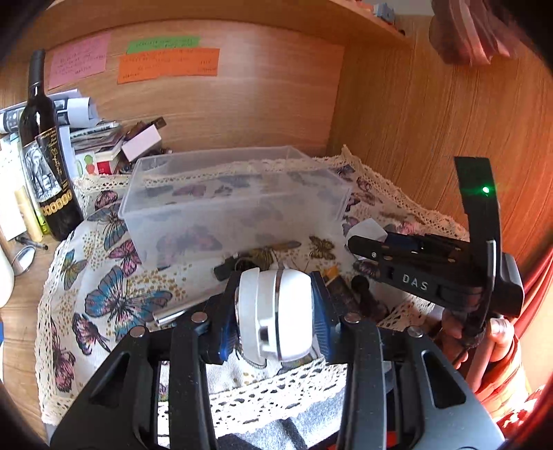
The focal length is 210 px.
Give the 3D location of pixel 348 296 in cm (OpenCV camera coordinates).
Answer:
(6.7, 6.7, 18.1)

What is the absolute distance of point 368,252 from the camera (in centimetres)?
18.4

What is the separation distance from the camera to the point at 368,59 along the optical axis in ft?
1.149

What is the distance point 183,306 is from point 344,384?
5.86 inches

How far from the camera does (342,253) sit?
25.9 centimetres

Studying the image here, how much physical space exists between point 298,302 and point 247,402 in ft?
0.326

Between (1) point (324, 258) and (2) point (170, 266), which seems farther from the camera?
(1) point (324, 258)

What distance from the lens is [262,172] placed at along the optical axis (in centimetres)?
42.4

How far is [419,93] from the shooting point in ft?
0.917

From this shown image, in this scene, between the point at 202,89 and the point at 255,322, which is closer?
the point at 255,322

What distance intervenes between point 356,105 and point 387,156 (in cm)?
15.4

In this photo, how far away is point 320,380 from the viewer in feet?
0.419

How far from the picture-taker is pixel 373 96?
14.98 inches

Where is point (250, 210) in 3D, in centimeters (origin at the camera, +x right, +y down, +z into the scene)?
(-2.6, -1.2, 20.6)

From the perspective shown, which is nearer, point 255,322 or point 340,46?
point 255,322

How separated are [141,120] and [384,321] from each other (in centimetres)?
50.6

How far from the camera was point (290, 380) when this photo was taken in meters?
0.127
